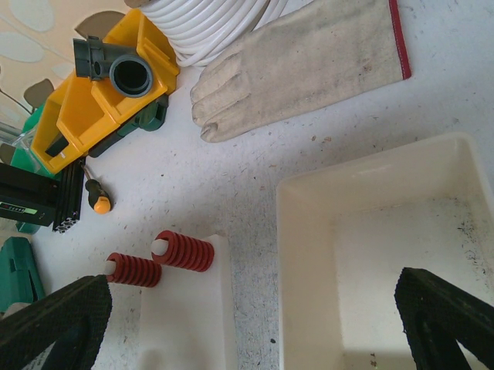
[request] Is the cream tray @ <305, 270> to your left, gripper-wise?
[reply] nope
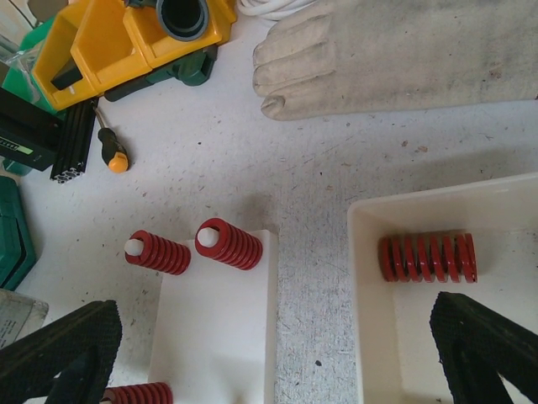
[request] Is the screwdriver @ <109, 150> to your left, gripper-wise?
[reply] yep
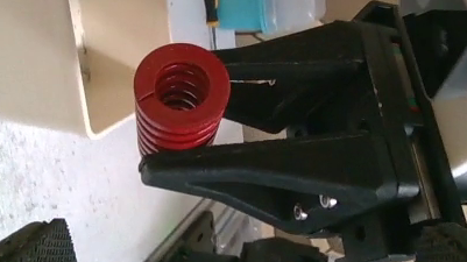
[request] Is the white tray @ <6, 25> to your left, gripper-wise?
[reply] yep
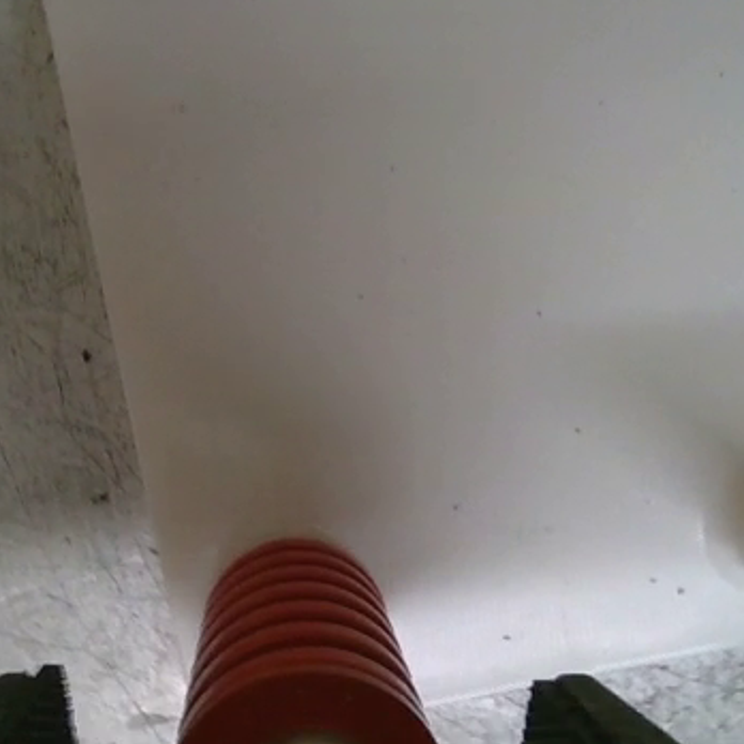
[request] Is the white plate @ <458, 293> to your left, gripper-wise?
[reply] nope
